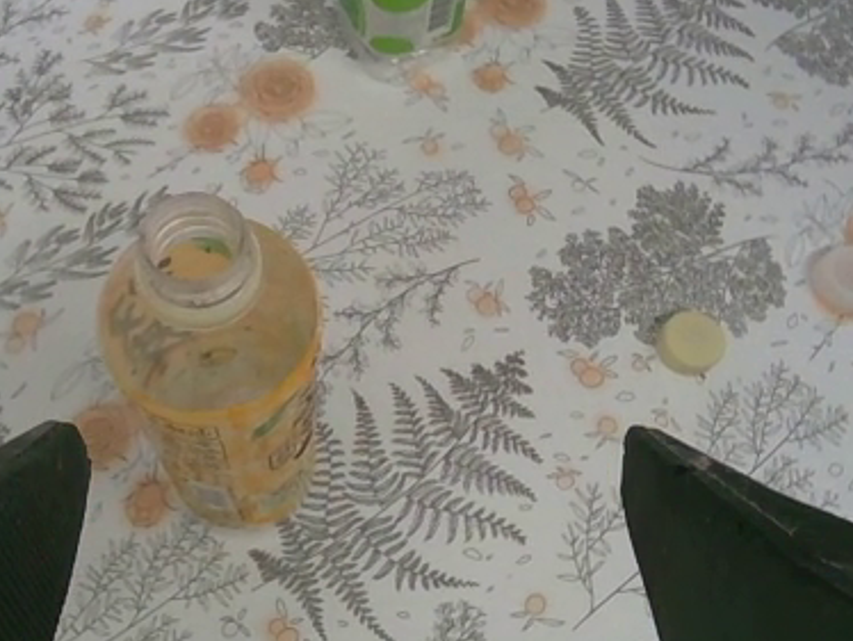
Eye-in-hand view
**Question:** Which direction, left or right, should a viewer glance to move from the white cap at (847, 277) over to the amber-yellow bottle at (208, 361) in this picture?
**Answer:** Left

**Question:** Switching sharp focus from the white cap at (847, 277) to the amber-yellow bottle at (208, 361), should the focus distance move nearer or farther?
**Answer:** Nearer

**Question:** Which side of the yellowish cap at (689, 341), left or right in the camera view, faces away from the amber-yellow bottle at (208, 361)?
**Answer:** Right

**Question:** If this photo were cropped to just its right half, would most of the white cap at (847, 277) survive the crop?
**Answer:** Yes

